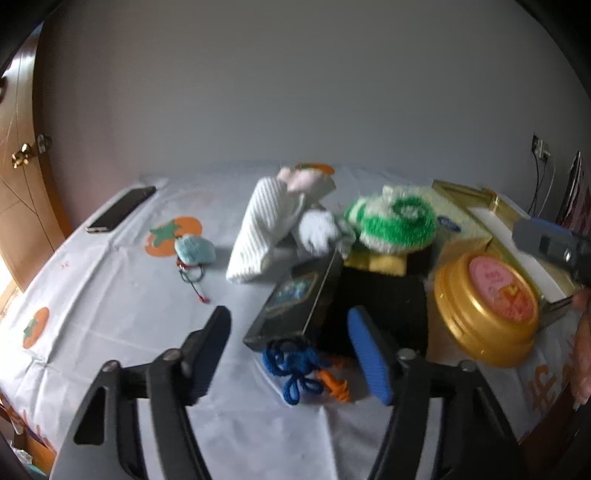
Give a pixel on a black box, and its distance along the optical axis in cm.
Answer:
(299, 299), 14.3 cm

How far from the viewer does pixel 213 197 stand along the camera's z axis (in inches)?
13.73

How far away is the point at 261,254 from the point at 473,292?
0.165 meters

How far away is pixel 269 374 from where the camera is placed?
0.130 metres

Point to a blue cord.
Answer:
(292, 366)

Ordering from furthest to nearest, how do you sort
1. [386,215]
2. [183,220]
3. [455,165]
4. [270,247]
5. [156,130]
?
[455,165], [156,130], [183,220], [270,247], [386,215]

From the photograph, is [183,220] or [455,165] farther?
[455,165]

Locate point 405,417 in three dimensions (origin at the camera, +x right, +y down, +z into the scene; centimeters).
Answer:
(3.3, 4.6, 4.4)

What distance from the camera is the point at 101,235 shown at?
0.855 feet

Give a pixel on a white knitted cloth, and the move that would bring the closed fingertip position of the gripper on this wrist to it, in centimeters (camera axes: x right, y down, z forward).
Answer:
[262,229], offset (-2.3, -5.4, 6.5)

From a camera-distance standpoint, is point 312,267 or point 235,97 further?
point 235,97

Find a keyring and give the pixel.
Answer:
(194,249)

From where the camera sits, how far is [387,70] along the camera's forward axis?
0.359 metres

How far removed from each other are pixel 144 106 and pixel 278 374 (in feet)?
2.010

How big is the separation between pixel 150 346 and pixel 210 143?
47.1 centimetres

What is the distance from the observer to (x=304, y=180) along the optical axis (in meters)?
0.237

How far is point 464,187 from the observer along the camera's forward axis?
1.065 feet

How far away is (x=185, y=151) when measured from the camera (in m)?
0.472

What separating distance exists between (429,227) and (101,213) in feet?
1.645

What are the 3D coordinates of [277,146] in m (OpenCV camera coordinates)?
(-0.026, -0.244, 0.482)

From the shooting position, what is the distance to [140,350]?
13.4 cm

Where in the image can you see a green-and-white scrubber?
(395, 218)

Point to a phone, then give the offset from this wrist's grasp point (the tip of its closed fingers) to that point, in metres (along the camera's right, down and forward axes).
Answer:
(122, 209), offset (-0.298, -0.111, 0.189)
